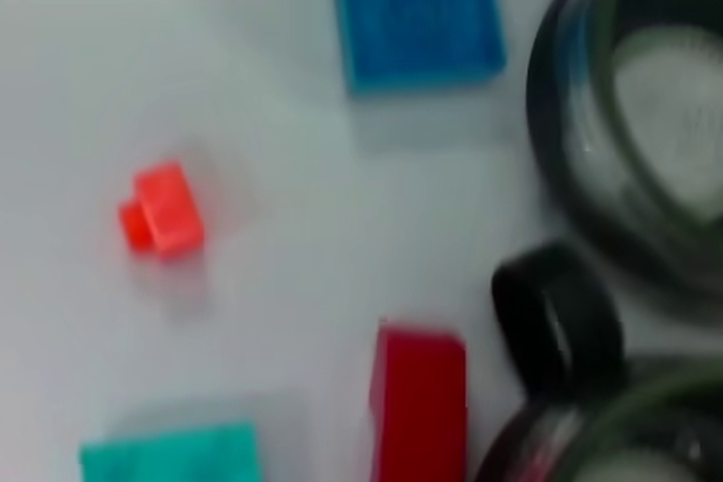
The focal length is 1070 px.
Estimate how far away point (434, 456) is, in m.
0.206
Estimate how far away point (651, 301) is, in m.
0.223
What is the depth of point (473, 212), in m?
0.227
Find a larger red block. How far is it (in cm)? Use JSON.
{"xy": [418, 401], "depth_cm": 20.8}
